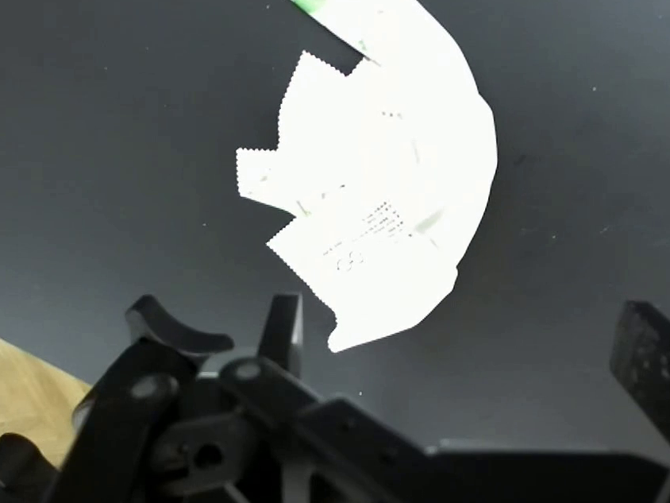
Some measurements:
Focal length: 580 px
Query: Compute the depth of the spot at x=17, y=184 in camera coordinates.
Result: Approximately 41.1 centimeters.
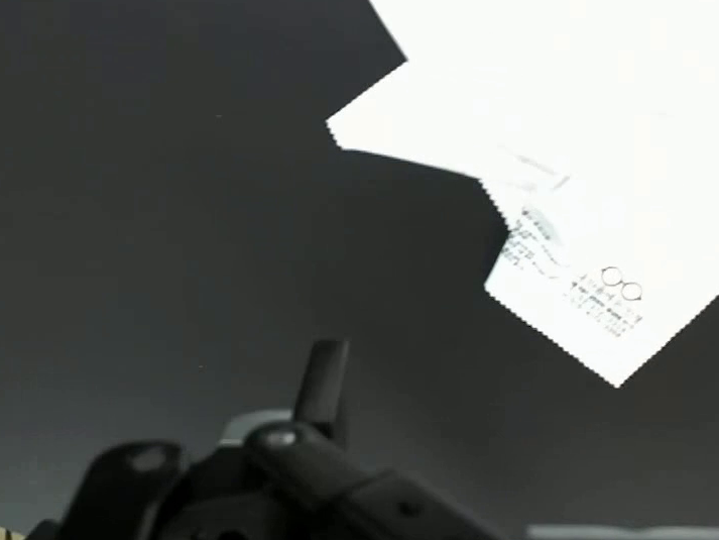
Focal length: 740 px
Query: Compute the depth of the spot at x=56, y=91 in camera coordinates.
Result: Approximately 38.0 centimeters.
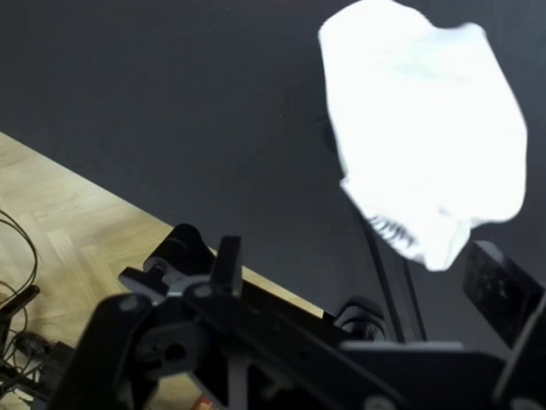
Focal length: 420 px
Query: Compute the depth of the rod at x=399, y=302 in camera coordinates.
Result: Approximately 50.4 centimeters.
